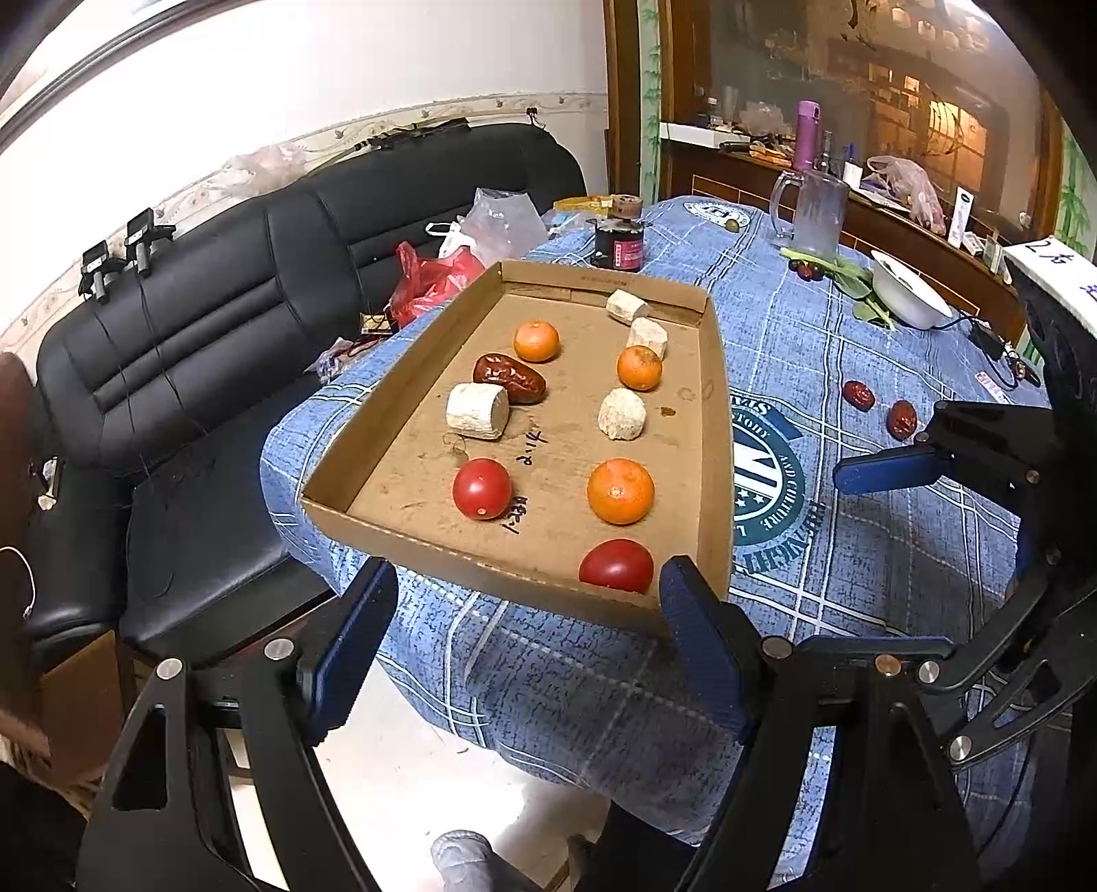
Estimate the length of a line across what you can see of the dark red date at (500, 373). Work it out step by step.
Actual size ≈ 4.9 cm
Edge pixels: (478, 360), (542, 398)
Size in pixels = √((542 − 478)² + (398 − 360)²) = 74 px
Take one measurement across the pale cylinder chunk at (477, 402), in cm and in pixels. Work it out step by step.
Actual size ≈ 3.2 cm
Edge pixels: (476, 438), (479, 382)
Size in pixels = √((479 − 476)² + (438 − 382)²) = 56 px
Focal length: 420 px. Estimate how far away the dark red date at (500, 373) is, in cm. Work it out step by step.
Depth = focal length × actual size / size in pixels = 420 × 4.9 / 74 = 27.8 cm
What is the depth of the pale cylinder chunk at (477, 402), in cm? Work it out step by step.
Depth = focal length × actual size / size in pixels = 420 × 3.2 / 56 = 24.0 cm
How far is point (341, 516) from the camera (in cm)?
17.8
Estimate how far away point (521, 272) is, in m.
0.378
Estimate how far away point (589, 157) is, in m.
1.443
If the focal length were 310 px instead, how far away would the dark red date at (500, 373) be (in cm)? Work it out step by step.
Depth = focal length × actual size / size in pixels = 310 × 4.9 / 74 = 20.5 cm
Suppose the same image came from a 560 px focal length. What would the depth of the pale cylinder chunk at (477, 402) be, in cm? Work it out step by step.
Depth = focal length × actual size / size in pixels = 560 × 3.2 / 56 = 32.0 cm
